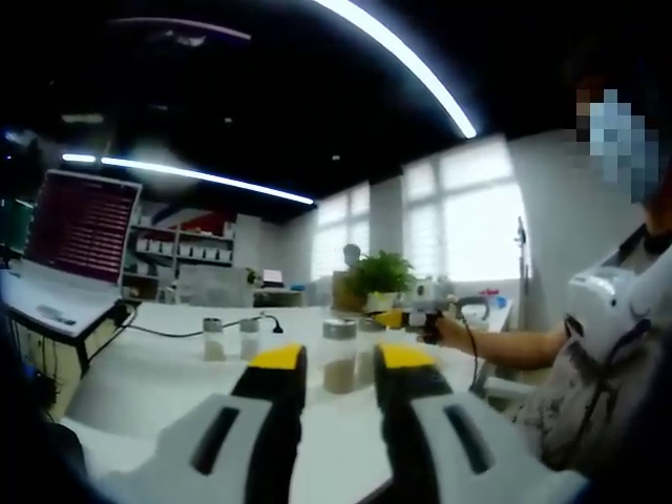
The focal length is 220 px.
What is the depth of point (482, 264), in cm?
213.3
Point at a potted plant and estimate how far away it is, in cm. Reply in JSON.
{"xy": [379, 277], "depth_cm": 118.9}
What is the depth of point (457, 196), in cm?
246.3
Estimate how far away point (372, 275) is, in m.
1.201
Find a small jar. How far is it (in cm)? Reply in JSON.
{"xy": [339, 333], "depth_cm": 32.5}
